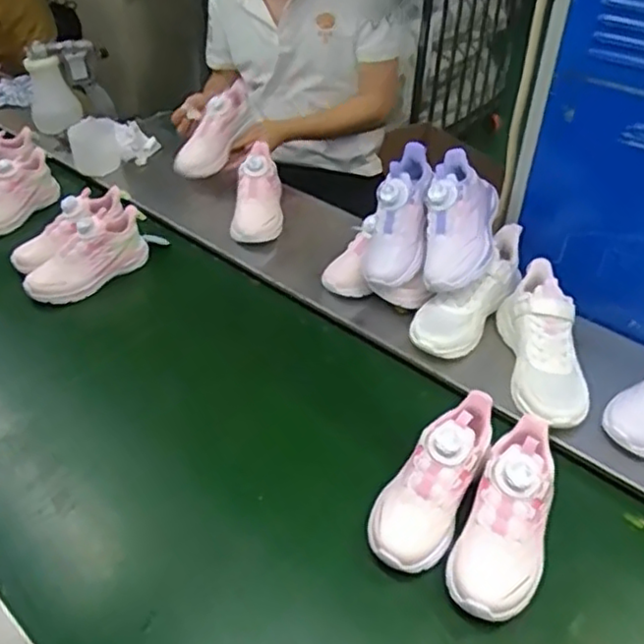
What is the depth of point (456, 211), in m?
0.909
